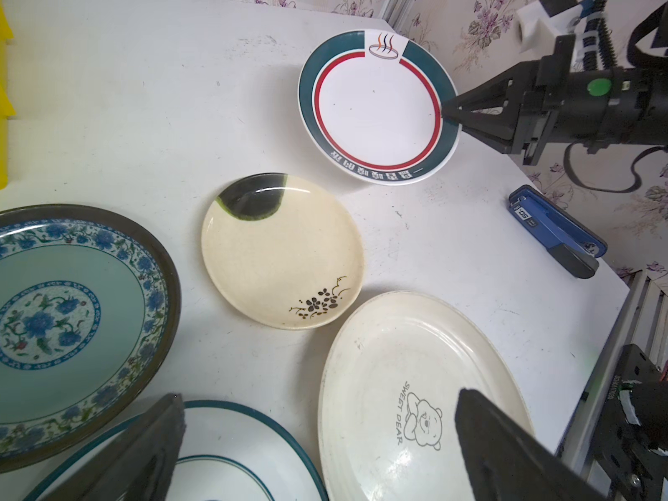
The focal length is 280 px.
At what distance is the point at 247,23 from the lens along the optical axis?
43.2 cm

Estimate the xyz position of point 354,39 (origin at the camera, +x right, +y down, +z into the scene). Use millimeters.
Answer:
(22, -221, 315)

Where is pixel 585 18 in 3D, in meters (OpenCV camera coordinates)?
(0.233, -0.201, 0.268)

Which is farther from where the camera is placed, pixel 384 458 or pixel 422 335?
pixel 422 335

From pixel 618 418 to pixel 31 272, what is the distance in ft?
1.81

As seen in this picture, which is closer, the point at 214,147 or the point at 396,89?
the point at 214,147

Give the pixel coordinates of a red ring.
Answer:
[378, 109]

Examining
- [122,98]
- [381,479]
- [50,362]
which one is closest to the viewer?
[50,362]

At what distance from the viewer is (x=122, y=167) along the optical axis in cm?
24.4

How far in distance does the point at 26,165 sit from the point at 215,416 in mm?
238

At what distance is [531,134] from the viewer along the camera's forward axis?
26.7 cm

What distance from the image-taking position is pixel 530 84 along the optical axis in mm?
263

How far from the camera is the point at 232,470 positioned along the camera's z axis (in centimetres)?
17.6

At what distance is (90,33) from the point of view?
0.30 meters

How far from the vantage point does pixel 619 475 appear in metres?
0.28

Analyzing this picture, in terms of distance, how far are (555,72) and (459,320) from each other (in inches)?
8.43

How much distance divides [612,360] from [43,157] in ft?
2.14

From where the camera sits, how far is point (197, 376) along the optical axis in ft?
0.64
